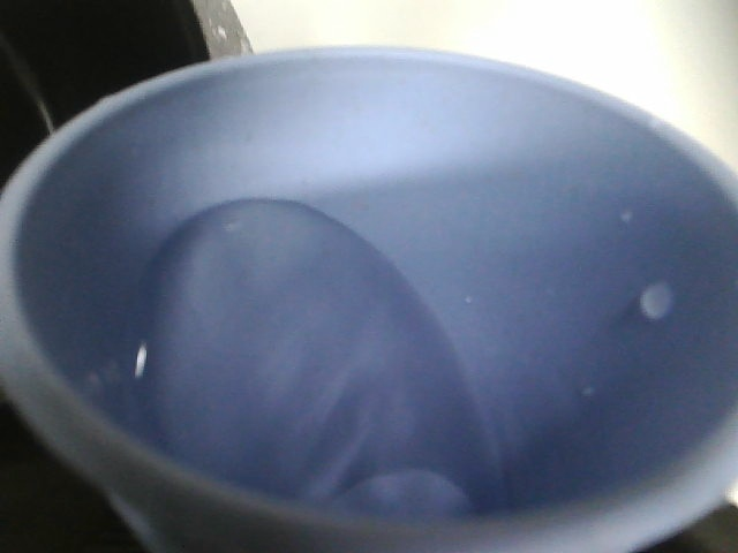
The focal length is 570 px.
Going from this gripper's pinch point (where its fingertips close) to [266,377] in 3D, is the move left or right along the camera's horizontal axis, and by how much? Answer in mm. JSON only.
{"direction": "left", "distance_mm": 21}

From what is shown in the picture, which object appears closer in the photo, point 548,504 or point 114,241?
point 548,504

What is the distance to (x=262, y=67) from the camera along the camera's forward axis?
0.312ft

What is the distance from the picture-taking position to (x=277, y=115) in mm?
100

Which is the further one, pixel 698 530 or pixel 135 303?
pixel 135 303

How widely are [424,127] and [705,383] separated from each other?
63 millimetres

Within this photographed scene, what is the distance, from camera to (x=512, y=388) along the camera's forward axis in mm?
114

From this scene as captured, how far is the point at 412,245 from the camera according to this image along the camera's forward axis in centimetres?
11.8

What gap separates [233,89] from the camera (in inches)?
3.76

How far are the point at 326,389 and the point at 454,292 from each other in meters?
0.035

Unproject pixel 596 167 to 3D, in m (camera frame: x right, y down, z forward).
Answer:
(0.046, -0.019, 0.113)

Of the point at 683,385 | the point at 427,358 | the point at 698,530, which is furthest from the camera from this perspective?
the point at 427,358

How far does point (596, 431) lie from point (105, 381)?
0.081 m

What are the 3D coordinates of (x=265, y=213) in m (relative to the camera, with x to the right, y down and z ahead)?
(-0.019, -0.009, 0.108)

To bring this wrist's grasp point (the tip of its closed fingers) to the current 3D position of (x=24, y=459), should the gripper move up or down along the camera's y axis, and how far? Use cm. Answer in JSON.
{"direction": "down", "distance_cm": 2.3}

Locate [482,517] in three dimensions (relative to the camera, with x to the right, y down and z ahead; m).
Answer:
(0.015, 0.033, 0.075)

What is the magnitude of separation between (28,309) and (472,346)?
8.0cm

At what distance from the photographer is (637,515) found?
6.4cm

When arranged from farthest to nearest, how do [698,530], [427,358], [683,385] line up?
[427,358] → [683,385] → [698,530]

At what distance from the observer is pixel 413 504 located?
9.1cm

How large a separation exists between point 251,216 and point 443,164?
0.039 metres

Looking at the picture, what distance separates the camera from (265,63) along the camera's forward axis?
0.312 feet

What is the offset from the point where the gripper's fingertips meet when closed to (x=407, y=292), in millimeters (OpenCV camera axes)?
(6, -26, 2)

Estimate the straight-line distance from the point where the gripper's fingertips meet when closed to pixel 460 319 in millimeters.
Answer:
26

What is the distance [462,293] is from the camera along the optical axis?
0.120 metres

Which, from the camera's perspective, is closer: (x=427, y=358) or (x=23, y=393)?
(x=23, y=393)

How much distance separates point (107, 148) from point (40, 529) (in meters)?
0.054
